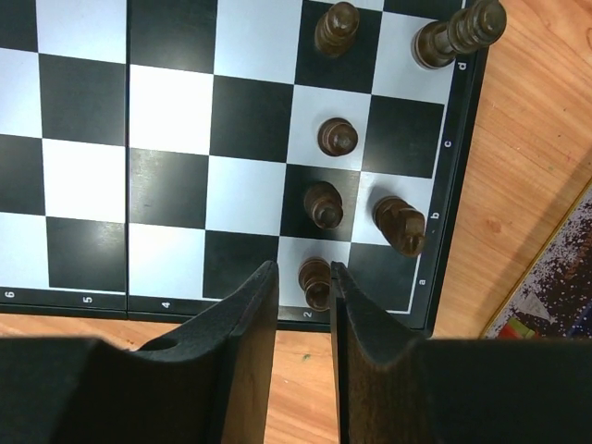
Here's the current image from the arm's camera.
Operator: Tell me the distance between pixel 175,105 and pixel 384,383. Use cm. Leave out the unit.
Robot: 14.3
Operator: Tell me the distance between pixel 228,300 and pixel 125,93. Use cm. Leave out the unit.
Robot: 10.1
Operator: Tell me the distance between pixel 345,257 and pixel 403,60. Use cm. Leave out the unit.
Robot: 8.6
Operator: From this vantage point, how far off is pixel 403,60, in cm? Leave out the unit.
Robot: 15.7
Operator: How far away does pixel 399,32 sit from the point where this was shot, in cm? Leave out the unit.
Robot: 15.4
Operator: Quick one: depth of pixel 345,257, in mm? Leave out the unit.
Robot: 177
